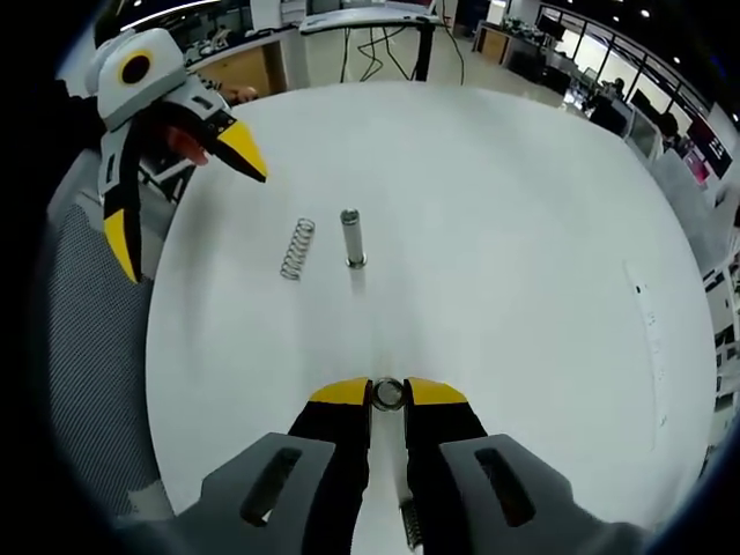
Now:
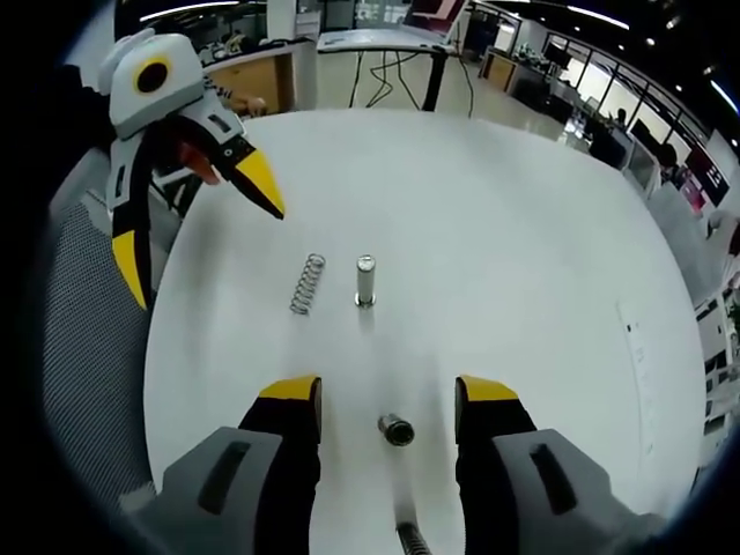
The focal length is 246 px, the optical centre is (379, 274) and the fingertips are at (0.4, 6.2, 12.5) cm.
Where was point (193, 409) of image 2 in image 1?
[196, 391]
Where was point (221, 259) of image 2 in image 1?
[215, 239]
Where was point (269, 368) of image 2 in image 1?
[264, 338]
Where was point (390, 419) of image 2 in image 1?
[387, 387]
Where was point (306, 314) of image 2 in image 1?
[297, 279]
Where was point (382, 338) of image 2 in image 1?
[375, 299]
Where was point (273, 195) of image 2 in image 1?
[255, 160]
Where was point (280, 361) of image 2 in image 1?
[275, 332]
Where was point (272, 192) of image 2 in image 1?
[254, 157]
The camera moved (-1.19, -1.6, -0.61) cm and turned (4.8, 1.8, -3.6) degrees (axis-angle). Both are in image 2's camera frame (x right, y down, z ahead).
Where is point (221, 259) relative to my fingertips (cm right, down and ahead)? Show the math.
In image 1: (215, 239)
Lens distortion: too large to triangulate
Depth ≈ 21.0 cm
Right of the camera ≈ -15.9 cm
Down from the camera ≈ -1.5 cm
Offset = (right, down, depth) - fingertips = (-15.9, -1.5, 21.0) - (0.4, 6.2, 12.5) = (-16.3, -7.7, 8.5) cm
Between the fingers? no
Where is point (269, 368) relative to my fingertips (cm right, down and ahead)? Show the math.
In image 1: (264, 338)
Lens distortion: large, but it has little effect on this depth
Corrected for the turn = (264, 338) rotated by (-4.8, -1.8, 3.6) degrees = (247, 354)
Shift in x = 247 - 269 = -22 px
Pixels from centre = 247 - 379 = -132 px
Depth = (focal length · move right - pixels from centre · move ahead) / shift = (246 · (-1.19) - (-132) · (-0.61)) / (-22) = (-292.74 - 80.52) / (-22) = -373.26 / (-22) = 17.0 cm
Right of the camera ≈ -8.7 cm
Down from the camera ≈ 7.5 cm
Offset = (right, down, depth) - fingertips = (-8.7, 7.5, 17.0) - (0.4, 6.2, 12.5) = (-9.1, 1.3, 4.5) cm
Between the fingers? no
